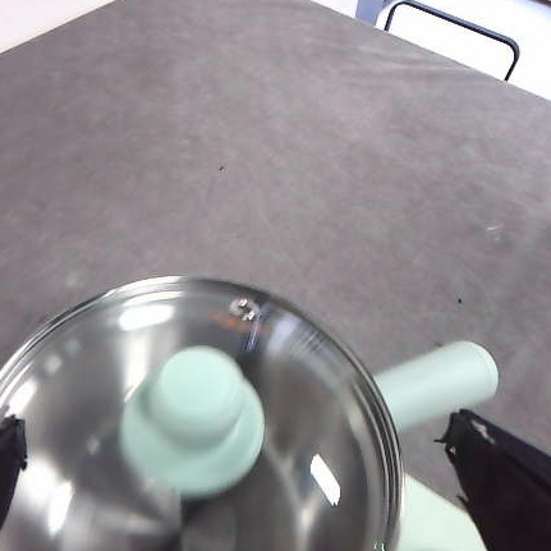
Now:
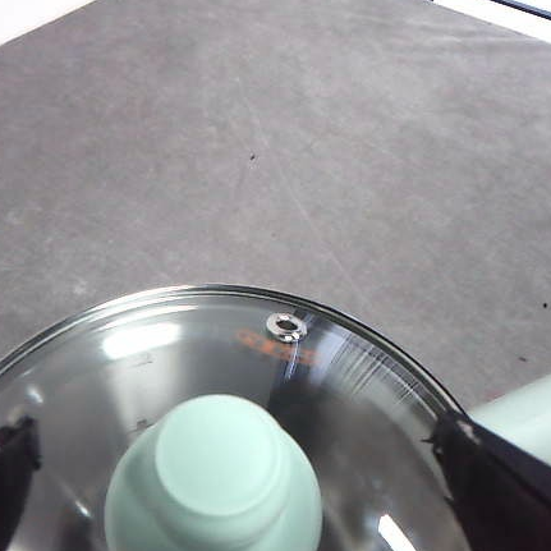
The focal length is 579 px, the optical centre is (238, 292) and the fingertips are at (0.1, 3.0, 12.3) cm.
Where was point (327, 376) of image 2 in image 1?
[274, 344]
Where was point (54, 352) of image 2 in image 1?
[72, 329]
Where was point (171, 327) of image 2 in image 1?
[161, 310]
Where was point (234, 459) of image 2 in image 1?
[210, 384]
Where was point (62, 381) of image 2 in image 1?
[78, 350]
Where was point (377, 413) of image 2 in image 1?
[311, 375]
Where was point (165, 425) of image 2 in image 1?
[165, 364]
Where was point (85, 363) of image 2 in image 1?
[96, 337]
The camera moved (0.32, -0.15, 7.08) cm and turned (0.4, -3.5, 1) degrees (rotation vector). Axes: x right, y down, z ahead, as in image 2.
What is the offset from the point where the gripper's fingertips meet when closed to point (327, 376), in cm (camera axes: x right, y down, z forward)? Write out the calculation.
In image 1: (274, 344)
Lens distortion: small
Corrected for the turn = (274, 344) rotated by (-0.4, 3.5, -1) degrees = (311, 347)
Shift in y = 347 − 376 = -29 px
Pixels from centre = 347 − 292 = 55 px
Depth = (focal length × move down − pixels from centre × move ahead) / shift = (579 × (-0.15) − 55 × 7.08) / (-29) = (-86.85 − 389.4) / (-29) = -476.25 / (-29) = 16.4 cm
Right of the camera = (x − centre x) × depth / focal length = (327 − 238) × 16.4 / 579 = 2.5 cm
Down from the camera = (y − centre y) × depth / focal length = (376 − 292) × 16.4 / 579 = 2.4 cm
From the fingertips = (right, down, depth) − fingertips = (2.5, 2.4, 16.4) − (0.1, 3.0, 12.3) = (2.4, -0.6, 4.1) cm
If I closed now, would that point be between the fingertips? no
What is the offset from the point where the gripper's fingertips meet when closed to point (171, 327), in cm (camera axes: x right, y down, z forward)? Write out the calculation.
In image 1: (161, 310)
Lens distortion: small
Corrected for the turn = (161, 310) rotated by (-0.4, 3.5, -1) degrees = (197, 315)
Shift in x = 197 − 171 = 26 px
Pixels from centre = 197 − 238 = -41 px
Depth = (focal length × move right − pixels from centre × move ahead) / shift = (579 × 0.32 − (-41) × 7.08) / 26 = (185.28 − (-290.28)) / 26 = 475.56 / 26 = 18.3 cm
Right of the camera = (x − centre x) × depth / focal length = (171 − 238) × 18.3 / 579 = -2.1 cm
Down from the camera = (y − centre y) × depth / focal length = (327 − 292) × 18.3 / 579 = 1.1 cm
From the fingertips = (right, down, depth) − fingertips = (-2.1, 1.1, 18.3) − (0.1, 3.0, 12.3) = (-2.2, -1.9, 6.0) cm
If I closed now, would that point be between the fingertips? no
